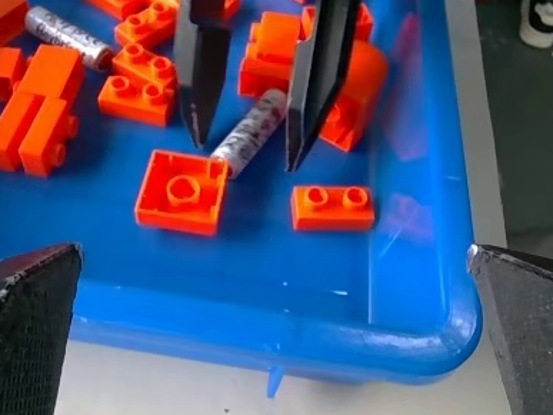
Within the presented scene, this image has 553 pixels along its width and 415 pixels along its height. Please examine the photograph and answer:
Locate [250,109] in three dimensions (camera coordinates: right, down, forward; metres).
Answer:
(-0.011, -0.041, 0.241)

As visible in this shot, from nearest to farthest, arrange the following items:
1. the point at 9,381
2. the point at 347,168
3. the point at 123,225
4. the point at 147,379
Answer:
the point at 9,381 → the point at 147,379 → the point at 123,225 → the point at 347,168

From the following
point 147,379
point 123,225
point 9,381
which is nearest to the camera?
point 9,381

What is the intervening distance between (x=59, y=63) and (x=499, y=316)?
20.3 centimetres

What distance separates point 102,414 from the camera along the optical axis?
0.17m

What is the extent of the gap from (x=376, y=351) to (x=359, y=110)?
115 millimetres

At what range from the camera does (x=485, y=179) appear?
0.25m

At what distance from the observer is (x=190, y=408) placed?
0.18 metres

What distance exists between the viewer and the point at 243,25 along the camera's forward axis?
11.22 inches

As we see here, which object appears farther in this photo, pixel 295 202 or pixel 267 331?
pixel 295 202

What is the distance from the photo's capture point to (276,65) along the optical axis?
25.0cm

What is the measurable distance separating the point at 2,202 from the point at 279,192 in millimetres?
108

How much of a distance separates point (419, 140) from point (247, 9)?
0.474 feet

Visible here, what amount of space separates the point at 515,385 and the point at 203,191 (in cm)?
14.4

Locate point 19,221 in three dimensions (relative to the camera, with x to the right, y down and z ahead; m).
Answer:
(-0.097, 0.005, 0.205)

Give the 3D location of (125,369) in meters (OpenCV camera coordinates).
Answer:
(-0.051, 0.054, 0.184)

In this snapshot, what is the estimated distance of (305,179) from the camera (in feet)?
0.76

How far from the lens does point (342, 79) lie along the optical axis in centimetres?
19.9

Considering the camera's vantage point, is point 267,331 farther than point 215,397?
No

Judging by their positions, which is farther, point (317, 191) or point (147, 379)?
point (317, 191)

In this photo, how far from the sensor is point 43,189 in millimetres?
215

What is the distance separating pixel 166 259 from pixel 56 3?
157 millimetres

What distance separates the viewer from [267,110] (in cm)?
23.9
